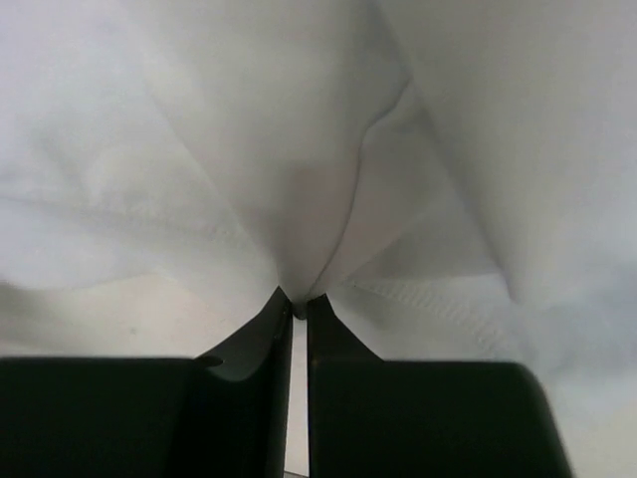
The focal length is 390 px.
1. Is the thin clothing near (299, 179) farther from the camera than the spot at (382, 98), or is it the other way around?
the thin clothing near (299, 179)
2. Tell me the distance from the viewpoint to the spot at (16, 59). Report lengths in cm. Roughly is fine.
13 cm
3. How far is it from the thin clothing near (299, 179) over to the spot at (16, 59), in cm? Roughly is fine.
10 cm
